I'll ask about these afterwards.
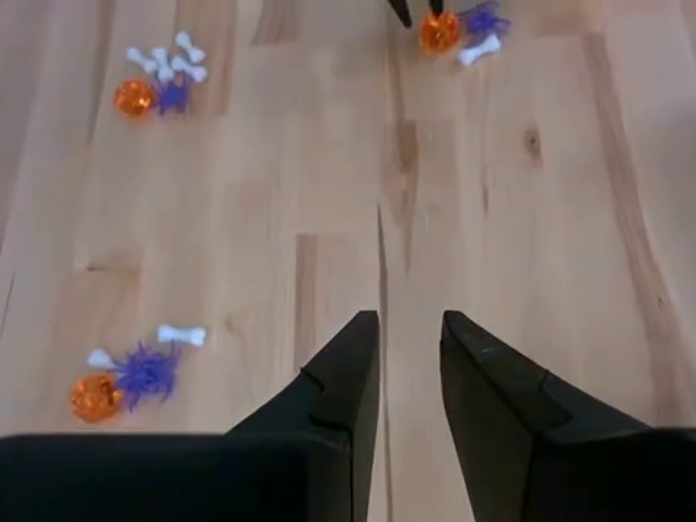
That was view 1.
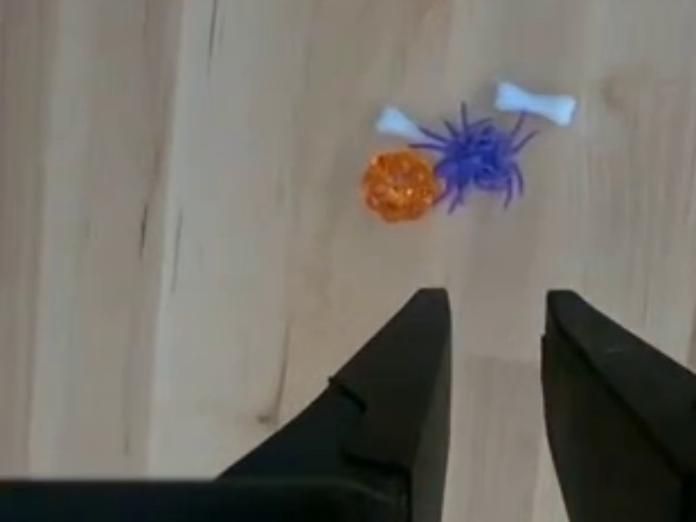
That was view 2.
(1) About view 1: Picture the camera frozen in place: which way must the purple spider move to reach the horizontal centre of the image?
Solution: right
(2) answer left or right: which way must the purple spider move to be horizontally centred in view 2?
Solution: left
